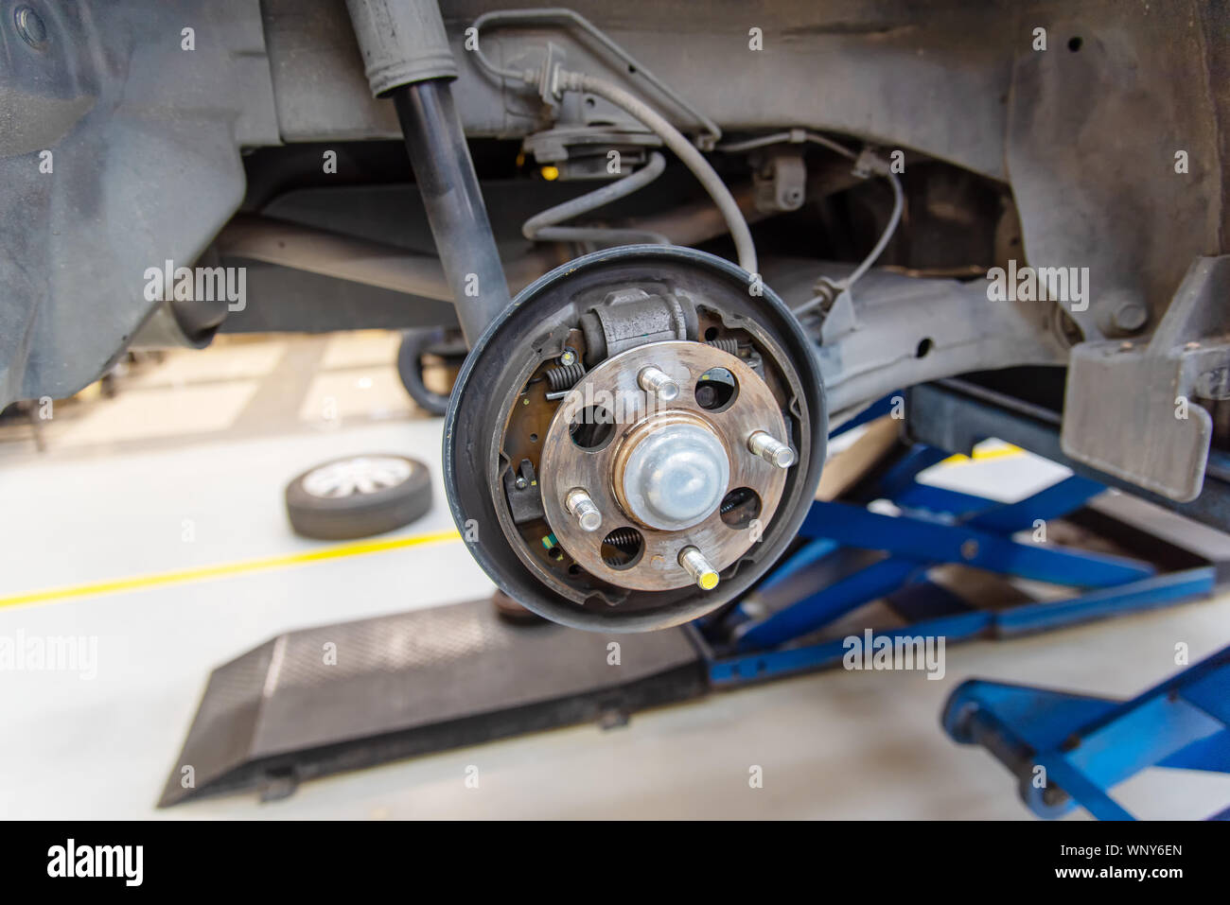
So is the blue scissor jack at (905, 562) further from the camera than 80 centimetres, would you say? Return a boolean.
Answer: true
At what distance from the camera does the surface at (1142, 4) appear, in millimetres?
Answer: about 1234 millimetres
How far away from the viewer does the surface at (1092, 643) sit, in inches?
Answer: about 75 inches
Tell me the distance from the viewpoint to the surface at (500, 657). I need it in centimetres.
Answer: about 179 centimetres
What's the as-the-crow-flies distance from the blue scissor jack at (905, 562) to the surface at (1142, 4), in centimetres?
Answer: about 97 centimetres
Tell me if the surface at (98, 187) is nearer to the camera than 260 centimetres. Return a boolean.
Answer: true
